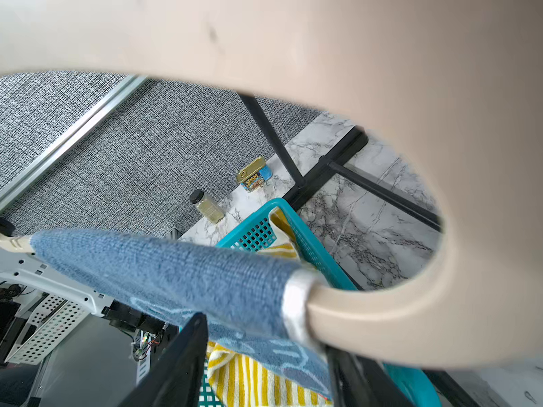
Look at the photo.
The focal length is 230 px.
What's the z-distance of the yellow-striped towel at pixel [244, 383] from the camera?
Approximately 321 millimetres.
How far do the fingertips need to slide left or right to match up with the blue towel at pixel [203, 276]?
Left by 24 millimetres.
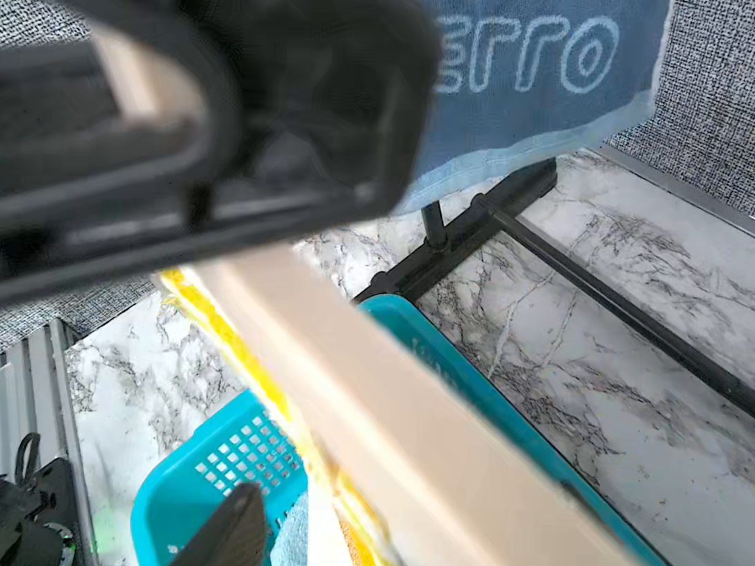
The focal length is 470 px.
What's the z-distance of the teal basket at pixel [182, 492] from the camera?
Approximately 375 millimetres.
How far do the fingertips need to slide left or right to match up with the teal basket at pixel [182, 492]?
Left by 181 millimetres.
